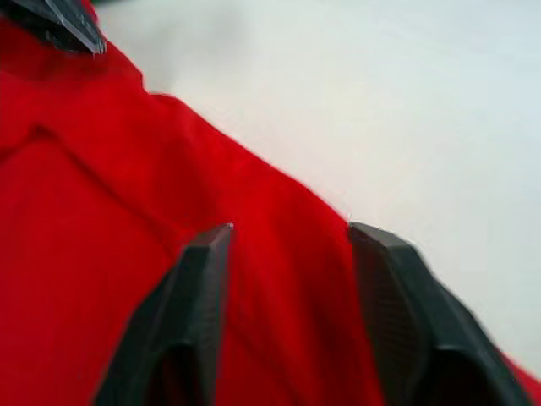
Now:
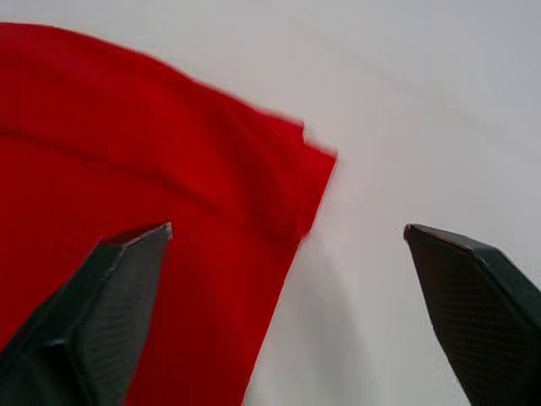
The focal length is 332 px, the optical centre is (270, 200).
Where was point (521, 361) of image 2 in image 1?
on the gripper
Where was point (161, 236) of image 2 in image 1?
on the gripper
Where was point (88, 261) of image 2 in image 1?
on the gripper
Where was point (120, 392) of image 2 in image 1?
on the gripper
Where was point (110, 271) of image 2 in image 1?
on the gripper
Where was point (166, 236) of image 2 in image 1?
on the gripper
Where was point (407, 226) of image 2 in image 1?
on the gripper
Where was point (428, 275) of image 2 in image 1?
on the gripper
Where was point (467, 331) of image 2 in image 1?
on the gripper
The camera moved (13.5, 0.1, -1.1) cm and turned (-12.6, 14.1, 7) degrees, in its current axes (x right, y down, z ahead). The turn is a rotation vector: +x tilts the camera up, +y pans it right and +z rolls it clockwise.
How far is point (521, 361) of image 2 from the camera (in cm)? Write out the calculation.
Same point in image 1: it moves with the camera, so can't triangulate
Estimated depth ~ 5.8 cm
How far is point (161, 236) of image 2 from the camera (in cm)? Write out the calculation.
Same point in image 1: it moves with the camera, so can't triangulate
Estimated depth ~ 9.3 cm
